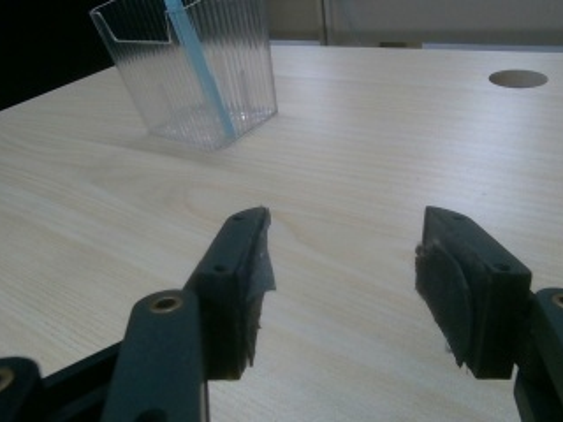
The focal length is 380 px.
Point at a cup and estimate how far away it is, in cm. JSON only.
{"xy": [189, 50], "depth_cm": 25.7}
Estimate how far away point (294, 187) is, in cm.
25.5
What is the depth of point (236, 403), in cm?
14.7
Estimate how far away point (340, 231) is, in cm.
21.5
